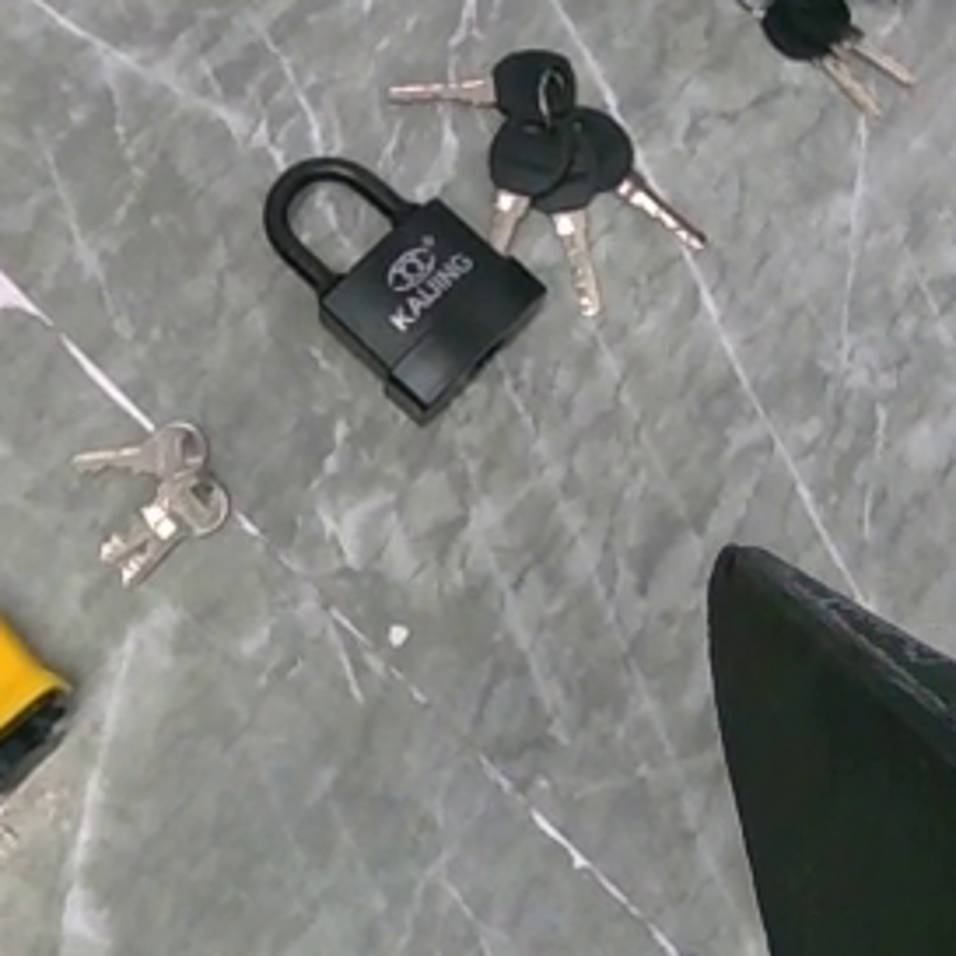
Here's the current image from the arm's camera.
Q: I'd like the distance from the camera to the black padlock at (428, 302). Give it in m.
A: Approximately 0.415 meters.
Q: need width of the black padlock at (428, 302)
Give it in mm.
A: Approximately 54 millimeters.
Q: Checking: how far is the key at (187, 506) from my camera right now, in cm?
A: Approximately 41.7 centimeters.
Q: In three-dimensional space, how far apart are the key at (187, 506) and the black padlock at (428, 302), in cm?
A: Approximately 9.6 centimeters.
